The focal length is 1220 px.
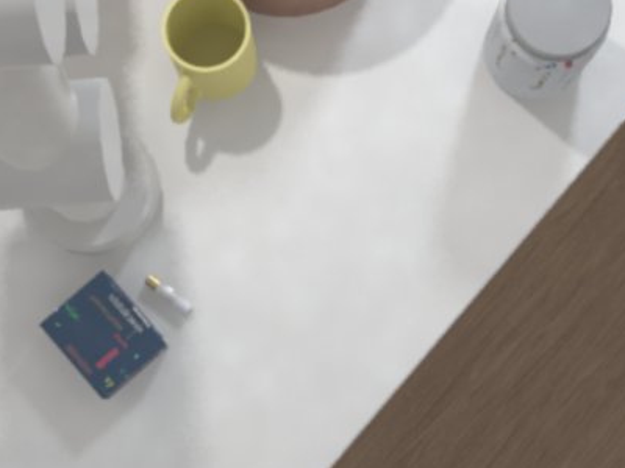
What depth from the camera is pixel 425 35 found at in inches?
40.89

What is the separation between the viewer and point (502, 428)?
5.659 feet

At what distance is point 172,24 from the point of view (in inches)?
38.33

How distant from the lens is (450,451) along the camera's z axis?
172.1 centimetres

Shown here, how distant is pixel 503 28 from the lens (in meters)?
0.934

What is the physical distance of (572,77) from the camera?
3.210 feet

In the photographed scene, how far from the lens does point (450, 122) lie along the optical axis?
3.374 feet
